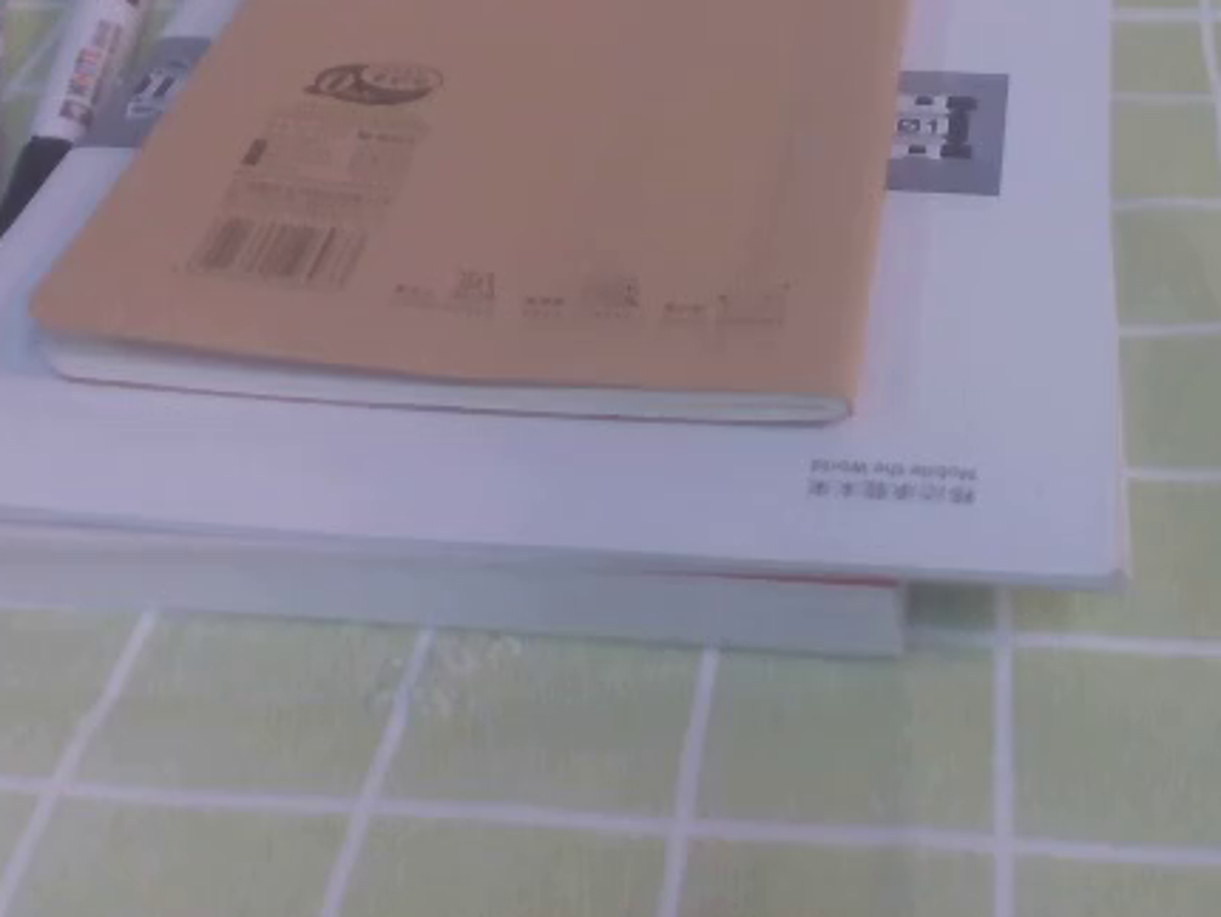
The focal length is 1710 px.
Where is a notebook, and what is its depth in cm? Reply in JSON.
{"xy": [529, 140], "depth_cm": 34.0}
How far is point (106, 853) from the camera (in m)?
0.26
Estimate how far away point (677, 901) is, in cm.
24.8
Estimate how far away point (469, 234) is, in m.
0.32
